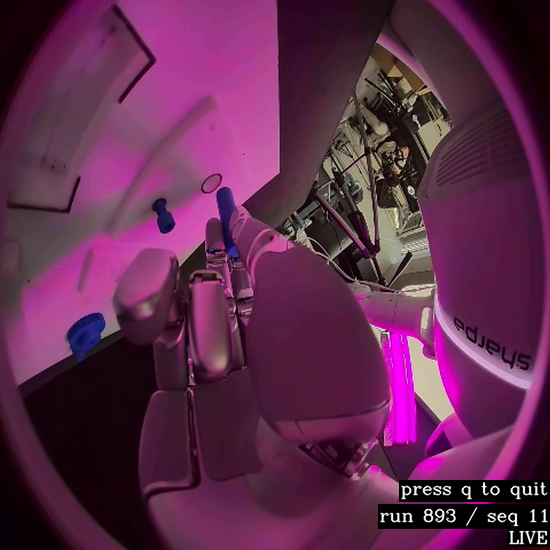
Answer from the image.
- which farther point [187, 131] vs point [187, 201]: Point [187, 201]
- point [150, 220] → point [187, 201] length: 4cm
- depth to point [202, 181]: 12cm
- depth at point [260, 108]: 10cm
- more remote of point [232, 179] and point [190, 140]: Point [232, 179]
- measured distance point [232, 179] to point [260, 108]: 7cm
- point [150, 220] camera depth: 11cm
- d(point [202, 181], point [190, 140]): 4cm
